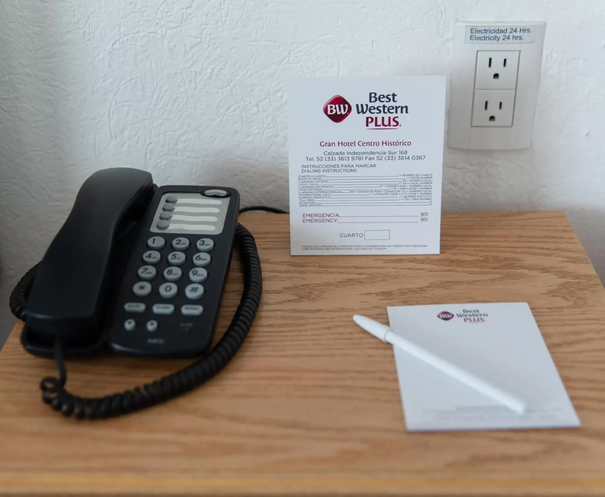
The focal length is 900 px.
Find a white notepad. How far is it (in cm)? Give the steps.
Position in the image: (481, 356)
Endpoints: (394, 347), (569, 398)
Span in pixels = sqrt((569 - 394)^2 + (398 - 347)^2) = 182 px
True span: about 12.6 cm
Distance = focal length * true span / span in pixels = 900 * 12.6 / 182 = 62.3 cm
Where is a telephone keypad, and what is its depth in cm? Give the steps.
Position in the image: (176, 273)
Endpoints: (148, 356), (207, 186)
Span in pixels = sqrt((207 - 148)^2 + (356 - 186)^2) = 180 px
True span: about 13.3 cm
Distance = focal length * true span / span in pixels = 900 * 13.3 / 180 = 66.5 cm
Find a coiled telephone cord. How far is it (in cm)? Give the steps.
Position in the image: (167, 381)
Endpoints: (42, 399), (258, 303)
Span in pixels = sqrt((258 - 42)^2 + (399 - 303)^2) = 236 px
True span: about 16.1 cm
Distance = focal length * true span / span in pixels = 900 * 16.1 / 236 = 61.4 cm
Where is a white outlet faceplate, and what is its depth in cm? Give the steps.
Position in the image: (495, 84)
Endpoints: (483, 149), (506, 23)
Span in pixels = sqrt((506 - 483)^2 + (149 - 23)^2) = 128 px
True span: about 11.1 cm
Distance = focal length * true span / span in pixels = 900 * 11.1 / 128 = 78.0 cm
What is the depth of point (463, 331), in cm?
65.8
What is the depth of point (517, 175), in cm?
83.2
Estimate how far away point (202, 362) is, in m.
0.622
